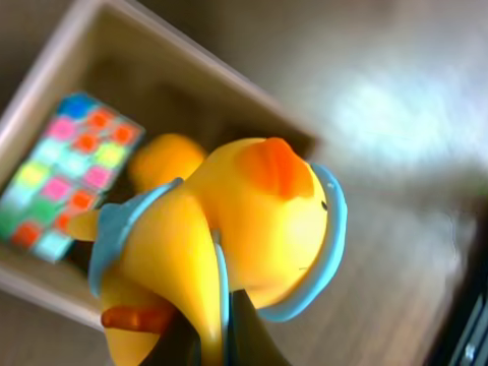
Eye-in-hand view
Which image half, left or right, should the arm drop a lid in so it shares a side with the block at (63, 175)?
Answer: left
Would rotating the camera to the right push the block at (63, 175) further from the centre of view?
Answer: yes
